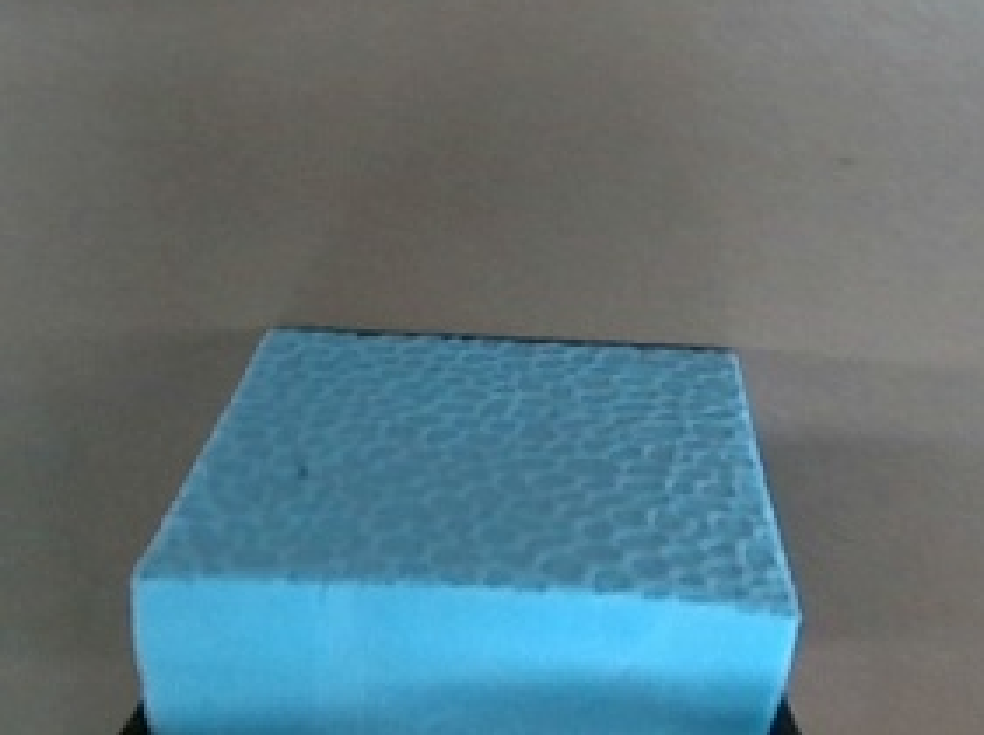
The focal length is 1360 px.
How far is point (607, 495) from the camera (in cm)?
13.7
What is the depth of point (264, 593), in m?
0.119
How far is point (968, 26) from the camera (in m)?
0.161
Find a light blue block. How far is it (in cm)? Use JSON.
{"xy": [463, 596], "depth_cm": 12.0}
